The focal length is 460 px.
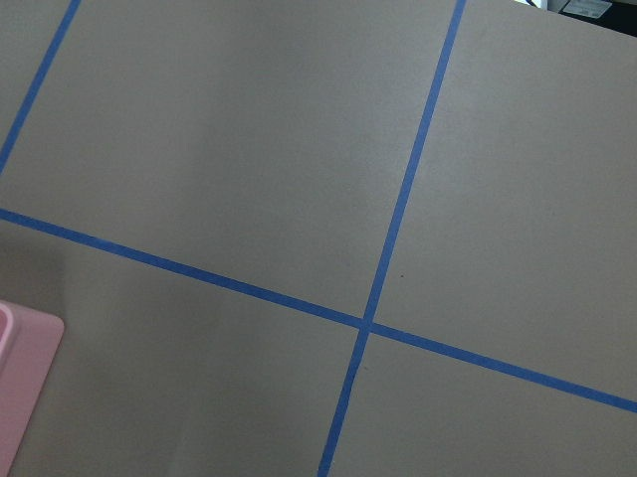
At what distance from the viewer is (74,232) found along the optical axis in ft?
1.47

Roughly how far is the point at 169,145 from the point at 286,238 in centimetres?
15.3

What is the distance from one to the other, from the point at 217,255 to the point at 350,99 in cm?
21.5

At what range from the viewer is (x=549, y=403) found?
1.435 feet

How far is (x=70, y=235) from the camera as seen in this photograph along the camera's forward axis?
1.462 ft

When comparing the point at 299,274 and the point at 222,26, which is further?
the point at 222,26

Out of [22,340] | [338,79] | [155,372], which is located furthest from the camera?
[338,79]

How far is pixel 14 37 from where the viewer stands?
1.584 feet

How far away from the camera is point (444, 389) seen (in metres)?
0.43

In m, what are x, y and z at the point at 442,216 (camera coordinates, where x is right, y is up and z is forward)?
(0.126, 0.021, 0.468)

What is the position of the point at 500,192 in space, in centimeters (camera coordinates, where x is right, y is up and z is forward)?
(18.8, 4.6, 47.7)

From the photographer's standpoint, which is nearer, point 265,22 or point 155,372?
point 155,372

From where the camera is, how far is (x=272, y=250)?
0.45 metres

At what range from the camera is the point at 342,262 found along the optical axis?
45.4 cm

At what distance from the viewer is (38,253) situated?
0.44m

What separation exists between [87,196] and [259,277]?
189mm

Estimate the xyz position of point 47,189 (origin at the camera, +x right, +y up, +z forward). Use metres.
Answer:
(-0.268, 0.047, 0.453)

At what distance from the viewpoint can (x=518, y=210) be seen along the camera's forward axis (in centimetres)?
47.4

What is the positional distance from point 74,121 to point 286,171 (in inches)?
8.75

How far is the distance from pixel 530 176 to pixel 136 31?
0.45 m

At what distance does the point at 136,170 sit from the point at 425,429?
0.38 metres

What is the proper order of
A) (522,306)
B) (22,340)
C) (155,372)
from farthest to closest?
(522,306) > (155,372) > (22,340)

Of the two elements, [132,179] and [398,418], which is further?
[132,179]
